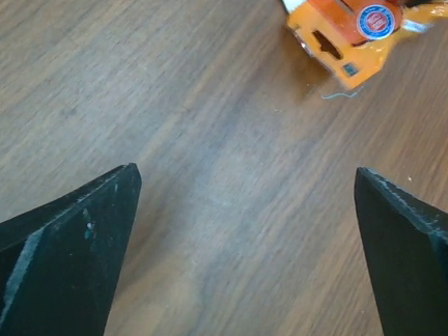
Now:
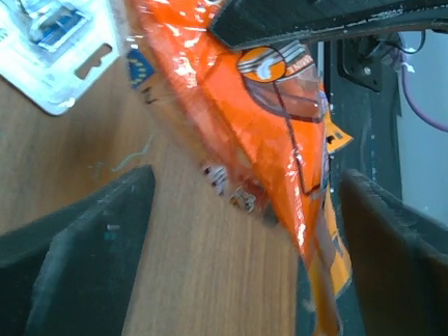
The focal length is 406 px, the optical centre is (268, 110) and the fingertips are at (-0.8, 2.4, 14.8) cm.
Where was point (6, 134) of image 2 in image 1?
[262, 30]
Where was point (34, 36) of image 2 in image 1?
out of view
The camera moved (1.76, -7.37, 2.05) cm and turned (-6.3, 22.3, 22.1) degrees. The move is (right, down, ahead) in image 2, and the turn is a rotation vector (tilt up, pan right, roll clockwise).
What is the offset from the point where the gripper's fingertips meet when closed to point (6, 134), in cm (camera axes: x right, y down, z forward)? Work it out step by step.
Same point in image 1: (262, 30)
Lens distortion: small
Corrected for the turn = (262, 30) rotated by (6.3, -22.3, -22.1) degrees = (51, 14)
Parallax in y = 14 - 134 = -120 px
Pixels from centre = 14 - 110 = -96 px
Depth = (focal length · move down - pixels from centre · move ahead) / parallax = (406 · (-7.37) - (-96) · 2.05) / (-120) = (-2992.22 - (-196.8)) / (-120) = -2795.42 / (-120) = 23.3 cm
Right of the camera = (x - centre x) · depth / focal length = (6 - 268) · 23.3 / 406 = -15.0 cm
Down from the camera = (y - centre y) · depth / focal length = (134 - 110) · 23.3 / 406 = 1.4 cm
From the fingertips = (right, down, depth) - fingertips = (-15.0, 1.4, 23.3) - (-0.8, 2.4, 14.8) = (-14.2, -1.0, 8.5) cm
Between the fingers? no
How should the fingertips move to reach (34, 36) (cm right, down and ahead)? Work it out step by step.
Same point in image 1: out of view, so can't triangulate
Estimated depth ≈ 25.5 cm
Right of the camera = (x - centre x) · depth / focal length = (34 - 268) · 25.5 / 406 = -14.7 cm
Down from the camera = (y - centre y) · depth / focal length = (36 - 110) · 25.5 / 406 = -4.6 cm
From the fingertips = (right, down, depth) - fingertips = (-14.7, -4.6, 25.5) - (-0.8, 2.4, 14.8) = (-13.9, -7.0, 10.7) cm
Between the fingers? no
